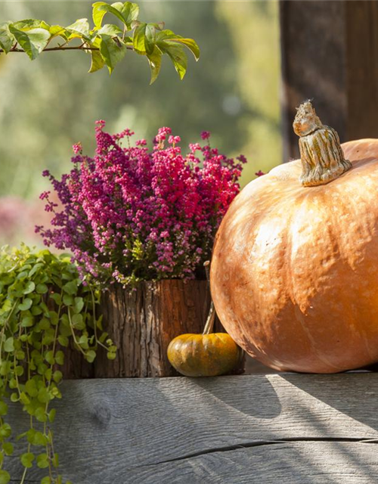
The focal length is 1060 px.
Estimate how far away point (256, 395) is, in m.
1.125
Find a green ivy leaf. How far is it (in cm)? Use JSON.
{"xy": [178, 39], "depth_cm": 107.2}
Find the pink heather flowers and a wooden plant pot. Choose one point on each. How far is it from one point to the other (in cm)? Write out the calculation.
Pink heather flowers: at (141, 207), depth: about 122.9 cm
Wooden plant pot: at (151, 326), depth: about 124.0 cm
Gap in the image plane: about 13.9 cm
Depth gap = 124.0 - 122.9 = 1.1 cm
Total distance = sqrt(gap in the image plane^2 + depth gap^2) = sqrt(13.9^2 + 1.1^2) = 13.9 cm
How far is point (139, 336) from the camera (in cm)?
125.0
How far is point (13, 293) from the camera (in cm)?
125.8
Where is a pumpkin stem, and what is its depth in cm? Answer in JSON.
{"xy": [318, 148], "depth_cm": 110.5}
